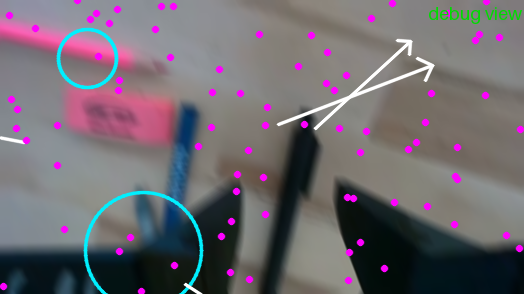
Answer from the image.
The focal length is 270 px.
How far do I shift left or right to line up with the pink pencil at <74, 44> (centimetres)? Left 9.9cm.
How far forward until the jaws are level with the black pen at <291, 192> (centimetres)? 1.8cm.
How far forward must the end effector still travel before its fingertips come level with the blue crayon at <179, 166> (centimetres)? 2.1cm.
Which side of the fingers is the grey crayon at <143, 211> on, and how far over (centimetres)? Left 7.6cm.
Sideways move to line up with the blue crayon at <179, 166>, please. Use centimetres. Left 5.3cm.
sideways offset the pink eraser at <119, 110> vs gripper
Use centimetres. Left 8.1cm.
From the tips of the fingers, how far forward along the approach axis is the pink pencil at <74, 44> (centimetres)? 3.4cm.
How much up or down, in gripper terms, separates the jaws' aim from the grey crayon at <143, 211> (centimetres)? Down 2.5cm.
